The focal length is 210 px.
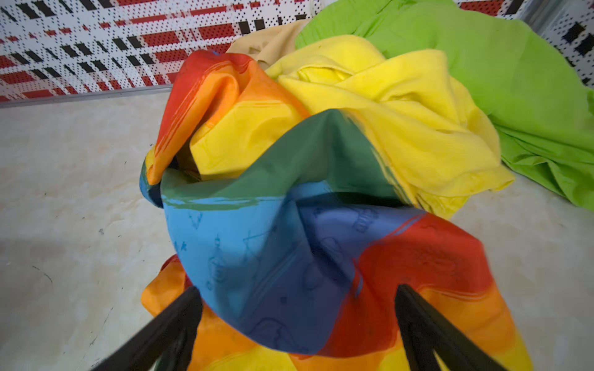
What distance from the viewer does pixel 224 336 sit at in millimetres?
158

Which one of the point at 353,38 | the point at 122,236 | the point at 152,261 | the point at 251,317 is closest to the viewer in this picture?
the point at 251,317

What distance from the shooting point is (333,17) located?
312 millimetres

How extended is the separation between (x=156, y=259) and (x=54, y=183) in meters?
0.255

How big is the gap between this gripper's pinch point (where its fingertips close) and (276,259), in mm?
23

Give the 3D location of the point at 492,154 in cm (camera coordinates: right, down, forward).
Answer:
(16.6, -2.1, 17.9)

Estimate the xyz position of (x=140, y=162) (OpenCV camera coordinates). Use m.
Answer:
(-0.270, -0.029, 0.351)

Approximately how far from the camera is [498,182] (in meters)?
0.233

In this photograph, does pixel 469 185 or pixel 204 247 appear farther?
pixel 469 185

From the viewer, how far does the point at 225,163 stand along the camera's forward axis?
16.6cm

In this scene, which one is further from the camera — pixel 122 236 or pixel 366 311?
pixel 122 236

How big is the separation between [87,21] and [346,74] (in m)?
0.498

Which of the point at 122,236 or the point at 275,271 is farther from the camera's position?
the point at 122,236

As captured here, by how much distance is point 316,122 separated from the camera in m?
0.110

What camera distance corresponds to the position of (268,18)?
38.8cm

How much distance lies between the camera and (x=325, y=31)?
313mm

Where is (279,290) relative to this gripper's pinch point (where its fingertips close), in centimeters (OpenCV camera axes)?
(-1.0, 0.5, 1.8)

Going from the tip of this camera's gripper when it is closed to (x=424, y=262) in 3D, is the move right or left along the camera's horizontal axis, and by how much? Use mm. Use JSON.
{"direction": "right", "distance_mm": 71}

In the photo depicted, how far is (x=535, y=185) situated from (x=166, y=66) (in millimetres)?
676

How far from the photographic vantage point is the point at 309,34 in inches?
12.52

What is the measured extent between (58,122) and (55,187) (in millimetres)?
168

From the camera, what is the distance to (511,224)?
248 millimetres

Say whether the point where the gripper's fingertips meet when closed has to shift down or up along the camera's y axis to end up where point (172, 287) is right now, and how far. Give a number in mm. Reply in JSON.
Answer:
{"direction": "down", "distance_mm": 25}

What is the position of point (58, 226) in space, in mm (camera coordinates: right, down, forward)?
(-359, 64, 308)

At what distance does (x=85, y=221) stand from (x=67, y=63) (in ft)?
1.211

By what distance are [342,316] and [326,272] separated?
26 millimetres

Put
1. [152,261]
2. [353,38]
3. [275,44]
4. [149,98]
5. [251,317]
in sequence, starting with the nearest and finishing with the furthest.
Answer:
[251,317] → [353,38] → [152,261] → [275,44] → [149,98]
